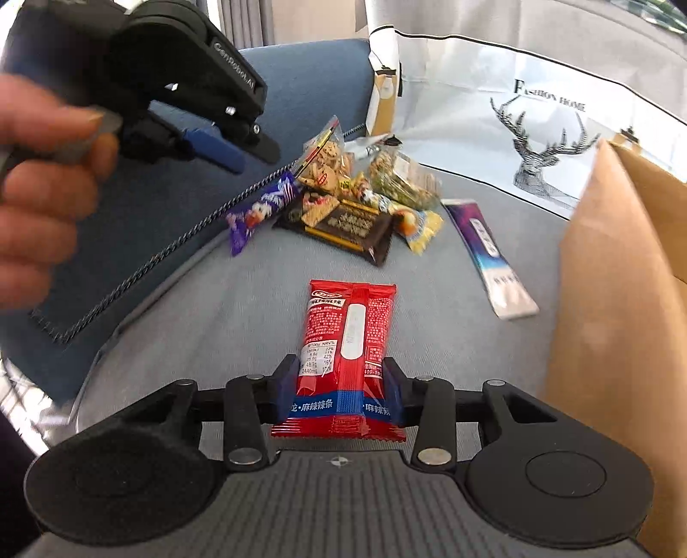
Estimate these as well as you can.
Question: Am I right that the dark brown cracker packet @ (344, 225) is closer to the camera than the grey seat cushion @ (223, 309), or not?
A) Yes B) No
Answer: B) No

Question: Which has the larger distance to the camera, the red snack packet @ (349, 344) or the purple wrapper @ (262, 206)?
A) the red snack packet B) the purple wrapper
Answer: B) the purple wrapper

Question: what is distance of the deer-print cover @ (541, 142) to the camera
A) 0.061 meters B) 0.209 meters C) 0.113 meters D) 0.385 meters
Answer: D) 0.385 meters

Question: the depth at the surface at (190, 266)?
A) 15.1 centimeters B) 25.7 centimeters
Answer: B) 25.7 centimeters

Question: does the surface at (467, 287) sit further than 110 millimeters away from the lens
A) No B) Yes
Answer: B) Yes

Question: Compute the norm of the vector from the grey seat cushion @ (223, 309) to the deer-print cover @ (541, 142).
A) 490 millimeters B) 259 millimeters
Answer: A) 490 millimeters

